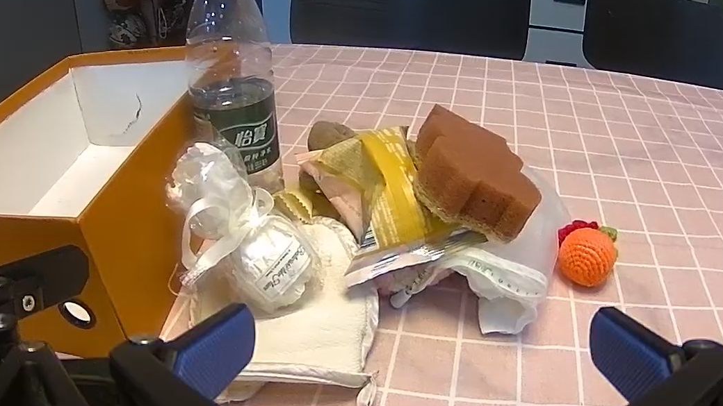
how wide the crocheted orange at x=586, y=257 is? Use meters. 0.041 meters
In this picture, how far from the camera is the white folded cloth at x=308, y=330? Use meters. 0.297 meters
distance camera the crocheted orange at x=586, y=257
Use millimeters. 348 millimeters
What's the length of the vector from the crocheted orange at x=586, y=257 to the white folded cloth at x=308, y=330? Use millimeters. 191 millimeters
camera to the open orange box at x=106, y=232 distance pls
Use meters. 0.250 meters
